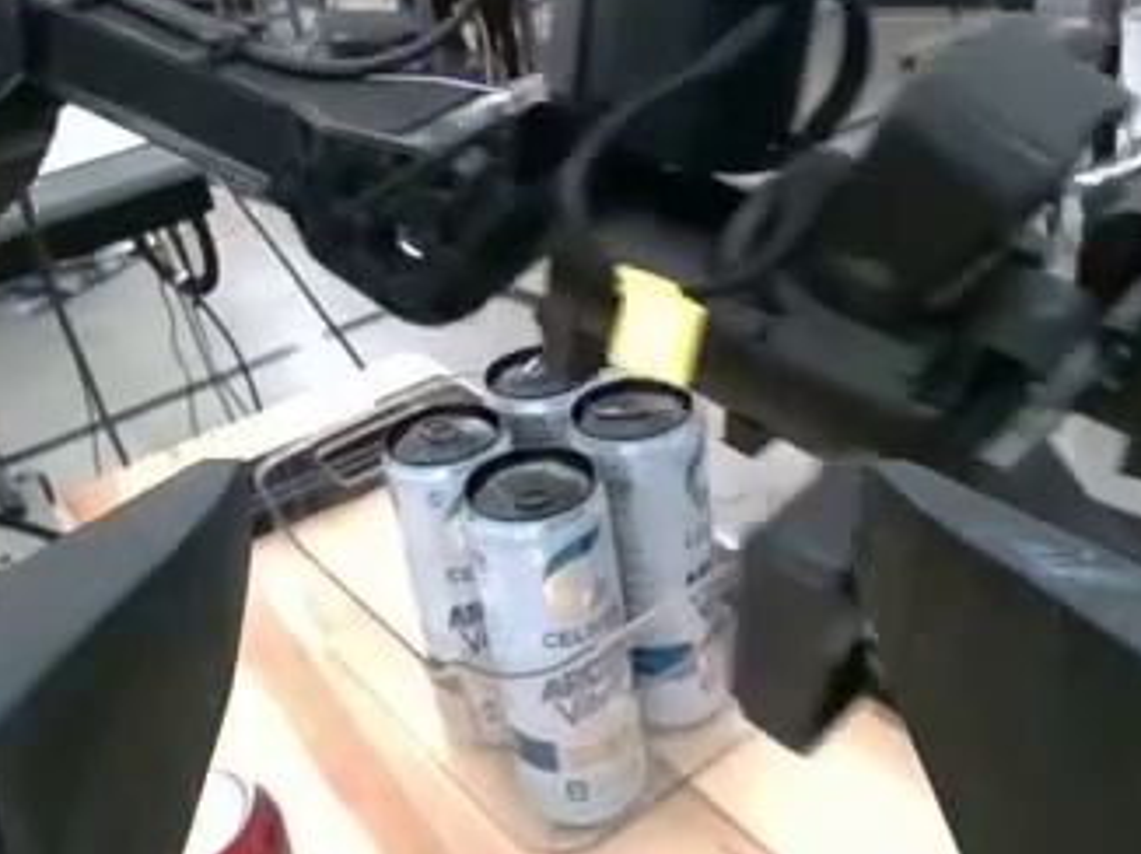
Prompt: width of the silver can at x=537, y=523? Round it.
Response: 6 centimeters.

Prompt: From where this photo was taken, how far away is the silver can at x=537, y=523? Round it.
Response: 43 centimeters.

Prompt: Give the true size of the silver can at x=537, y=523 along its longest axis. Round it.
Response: 16 centimeters.

